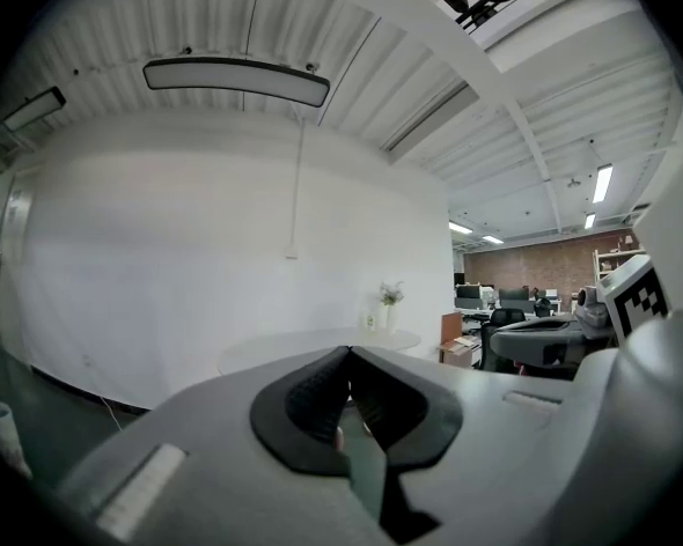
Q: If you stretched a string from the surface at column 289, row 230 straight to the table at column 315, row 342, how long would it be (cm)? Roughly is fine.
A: About 84 centimeters apart.
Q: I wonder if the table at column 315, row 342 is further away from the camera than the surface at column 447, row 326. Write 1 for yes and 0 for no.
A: 0
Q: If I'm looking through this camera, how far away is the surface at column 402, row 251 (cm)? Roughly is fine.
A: It's about 166 centimeters away.
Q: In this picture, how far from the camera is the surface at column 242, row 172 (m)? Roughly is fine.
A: The surface at column 242, row 172 sits about 1.10 meters away.
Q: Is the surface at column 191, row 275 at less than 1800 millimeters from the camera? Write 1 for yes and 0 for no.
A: 1
